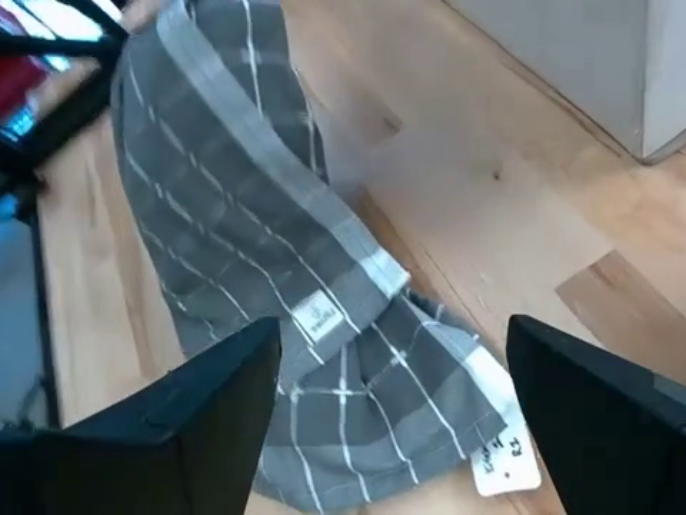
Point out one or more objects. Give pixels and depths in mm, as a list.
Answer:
- white tag (505,461): 251 mm
- wooden table (498,243): 298 mm

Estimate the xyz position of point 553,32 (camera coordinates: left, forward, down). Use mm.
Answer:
(-128, 276, -136)

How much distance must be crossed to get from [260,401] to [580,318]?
23.0cm

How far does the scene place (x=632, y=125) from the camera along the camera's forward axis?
26.3 centimetres

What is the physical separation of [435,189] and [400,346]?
0.125 meters

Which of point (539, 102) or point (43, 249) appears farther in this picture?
point (43, 249)

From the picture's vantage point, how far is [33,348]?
44.6 cm

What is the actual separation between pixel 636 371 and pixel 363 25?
0.419 m

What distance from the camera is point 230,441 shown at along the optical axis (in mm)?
74

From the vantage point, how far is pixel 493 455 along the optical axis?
9.99 inches

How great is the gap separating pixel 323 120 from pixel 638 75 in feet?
0.784

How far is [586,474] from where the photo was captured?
2.97 inches

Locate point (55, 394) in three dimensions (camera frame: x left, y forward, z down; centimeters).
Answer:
(25.5, 41.4, 12.1)

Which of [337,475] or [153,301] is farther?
[153,301]

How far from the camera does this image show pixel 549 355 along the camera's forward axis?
0.280 feet

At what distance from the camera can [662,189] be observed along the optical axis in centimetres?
26.7

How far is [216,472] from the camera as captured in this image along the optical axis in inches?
2.72

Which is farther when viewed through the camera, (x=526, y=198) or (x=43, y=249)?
(x=43, y=249)
